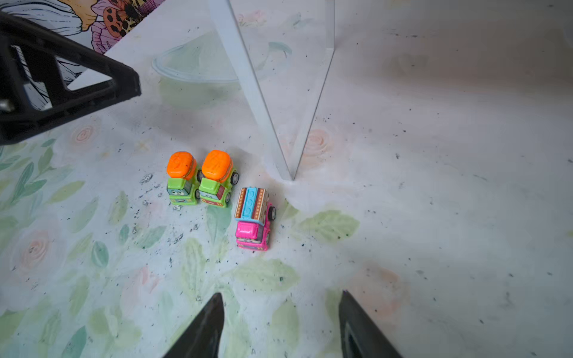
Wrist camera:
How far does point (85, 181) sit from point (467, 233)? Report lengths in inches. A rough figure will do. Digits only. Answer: 18
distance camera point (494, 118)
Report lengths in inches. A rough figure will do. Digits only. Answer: 8
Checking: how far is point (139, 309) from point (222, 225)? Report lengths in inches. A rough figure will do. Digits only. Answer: 4
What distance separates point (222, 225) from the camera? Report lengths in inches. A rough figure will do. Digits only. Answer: 8
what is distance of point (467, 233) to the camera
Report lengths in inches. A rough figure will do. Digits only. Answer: 6
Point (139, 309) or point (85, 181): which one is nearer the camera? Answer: point (139, 309)
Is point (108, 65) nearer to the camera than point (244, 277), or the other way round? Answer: point (108, 65)
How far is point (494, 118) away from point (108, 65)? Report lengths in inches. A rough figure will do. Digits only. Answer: 13
